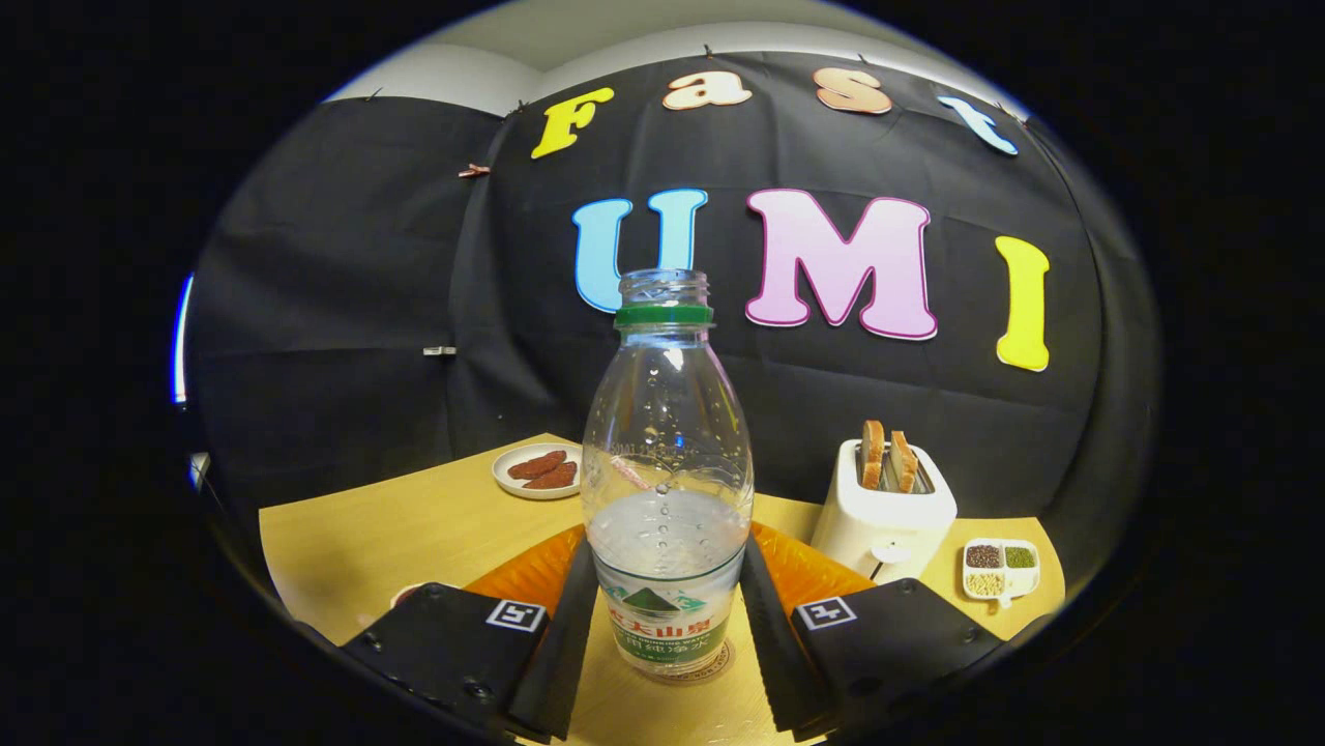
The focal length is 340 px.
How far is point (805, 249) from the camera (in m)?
0.505
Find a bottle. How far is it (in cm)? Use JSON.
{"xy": [669, 469], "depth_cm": 9.6}
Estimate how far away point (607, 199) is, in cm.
67.5
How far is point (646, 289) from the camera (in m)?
0.099
